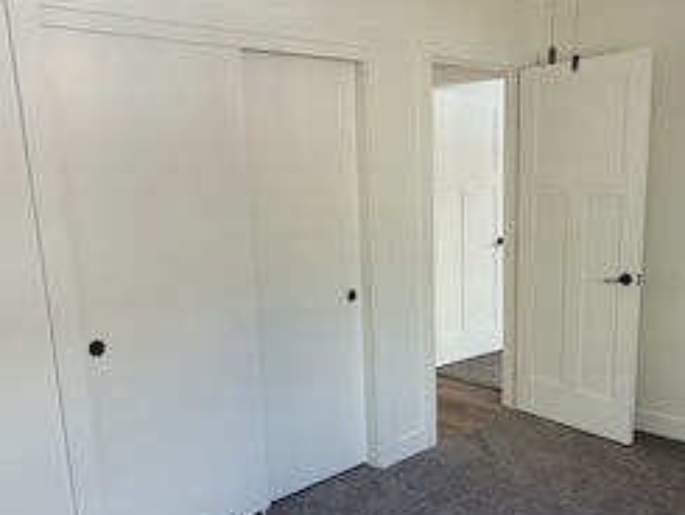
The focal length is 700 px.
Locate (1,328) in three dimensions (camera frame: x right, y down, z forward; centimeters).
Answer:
(-99, 22, 211)

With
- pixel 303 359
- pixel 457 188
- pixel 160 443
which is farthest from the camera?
pixel 457 188

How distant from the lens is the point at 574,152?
11.3 feet

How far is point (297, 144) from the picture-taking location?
2.88 m

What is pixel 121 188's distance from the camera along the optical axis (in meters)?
2.37

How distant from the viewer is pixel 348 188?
304cm

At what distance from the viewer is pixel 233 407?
8.97 feet

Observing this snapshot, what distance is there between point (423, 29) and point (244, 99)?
946 mm

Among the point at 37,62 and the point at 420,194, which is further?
the point at 420,194

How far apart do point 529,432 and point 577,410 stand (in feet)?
0.91

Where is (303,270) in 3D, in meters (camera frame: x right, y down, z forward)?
(-0.15, 0.06, 2.95)

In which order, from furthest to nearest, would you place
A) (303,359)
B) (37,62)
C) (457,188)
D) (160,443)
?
(457,188) → (303,359) → (160,443) → (37,62)

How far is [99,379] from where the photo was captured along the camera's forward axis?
2.37 metres

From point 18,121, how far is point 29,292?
49cm

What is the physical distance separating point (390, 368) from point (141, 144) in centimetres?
149

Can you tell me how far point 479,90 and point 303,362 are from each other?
276cm

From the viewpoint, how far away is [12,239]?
2.11 metres

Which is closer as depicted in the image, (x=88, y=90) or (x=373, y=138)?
(x=88, y=90)

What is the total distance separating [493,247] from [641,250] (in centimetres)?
197

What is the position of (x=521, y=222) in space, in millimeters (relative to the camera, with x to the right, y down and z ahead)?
(972, -180, 3744)

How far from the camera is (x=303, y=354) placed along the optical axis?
9.85ft

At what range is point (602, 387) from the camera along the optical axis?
3436 mm

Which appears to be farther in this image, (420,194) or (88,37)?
(420,194)
